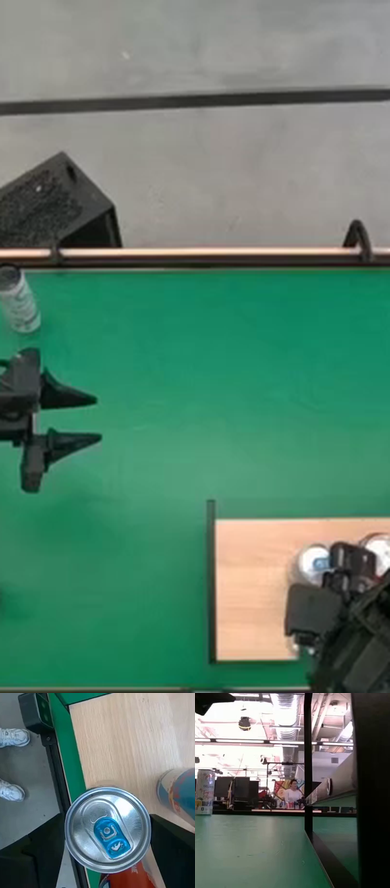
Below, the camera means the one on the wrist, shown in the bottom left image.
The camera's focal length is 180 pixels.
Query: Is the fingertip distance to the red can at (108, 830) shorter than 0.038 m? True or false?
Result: True
